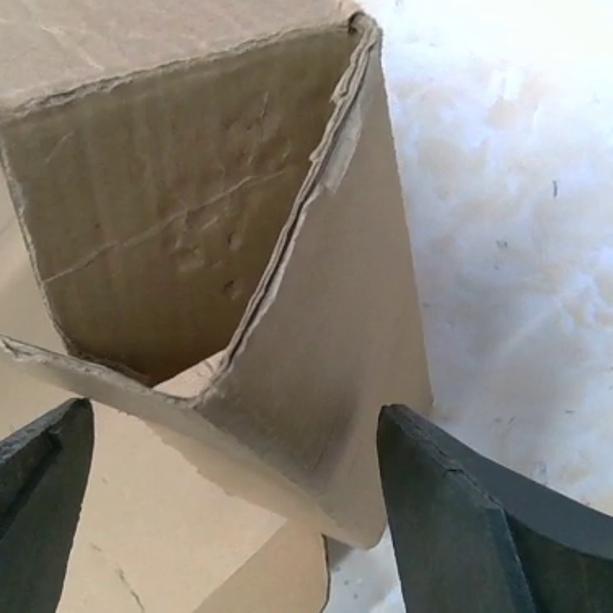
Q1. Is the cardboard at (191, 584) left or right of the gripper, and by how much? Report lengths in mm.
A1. left: 19

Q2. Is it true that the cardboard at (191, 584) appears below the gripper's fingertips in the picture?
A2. yes

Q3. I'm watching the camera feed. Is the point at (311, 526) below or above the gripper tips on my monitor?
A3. below

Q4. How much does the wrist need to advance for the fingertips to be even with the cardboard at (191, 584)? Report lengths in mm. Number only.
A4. 16

